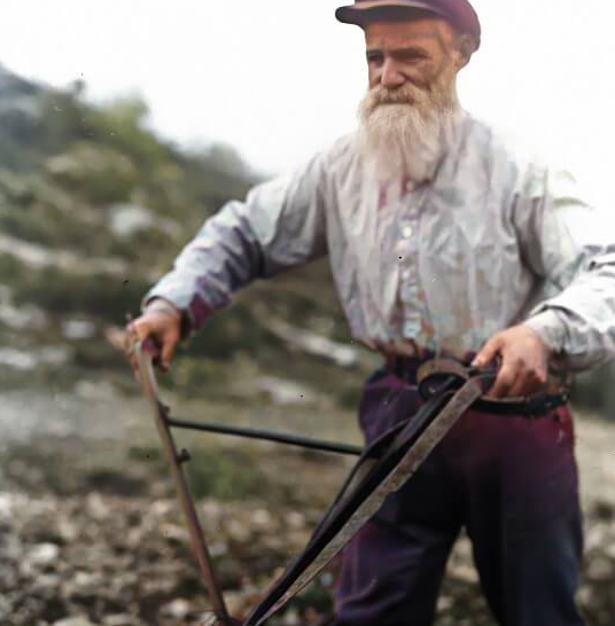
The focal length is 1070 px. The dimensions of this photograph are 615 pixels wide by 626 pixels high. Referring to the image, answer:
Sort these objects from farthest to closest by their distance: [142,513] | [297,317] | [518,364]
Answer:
[297,317], [142,513], [518,364]

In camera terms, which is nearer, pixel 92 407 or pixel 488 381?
pixel 488 381

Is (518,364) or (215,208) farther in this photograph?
(215,208)

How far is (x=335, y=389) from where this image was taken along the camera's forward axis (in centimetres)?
530

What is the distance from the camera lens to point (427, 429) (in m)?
2.18

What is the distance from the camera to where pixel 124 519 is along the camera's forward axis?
461 cm

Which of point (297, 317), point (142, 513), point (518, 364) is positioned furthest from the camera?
point (297, 317)

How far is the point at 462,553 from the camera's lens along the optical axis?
14.2 ft

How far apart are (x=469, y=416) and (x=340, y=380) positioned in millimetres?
2774

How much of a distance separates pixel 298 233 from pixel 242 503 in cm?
229

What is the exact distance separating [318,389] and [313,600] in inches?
65.8

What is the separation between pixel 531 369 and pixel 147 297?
104 cm

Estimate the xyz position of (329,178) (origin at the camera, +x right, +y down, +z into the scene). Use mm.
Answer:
(56, -337, 2678)

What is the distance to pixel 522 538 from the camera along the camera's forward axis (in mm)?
2534

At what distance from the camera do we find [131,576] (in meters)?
4.05

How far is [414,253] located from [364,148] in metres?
0.30

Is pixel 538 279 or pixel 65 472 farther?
pixel 65 472

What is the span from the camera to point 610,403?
4349 millimetres

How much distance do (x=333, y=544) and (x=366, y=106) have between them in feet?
3.49

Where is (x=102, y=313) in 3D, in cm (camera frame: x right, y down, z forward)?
(-113, 0, 594)

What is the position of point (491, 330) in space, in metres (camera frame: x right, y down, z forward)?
(0.43, 0.04, 2.52)

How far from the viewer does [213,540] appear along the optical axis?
437 centimetres

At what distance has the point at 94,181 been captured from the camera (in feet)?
18.9
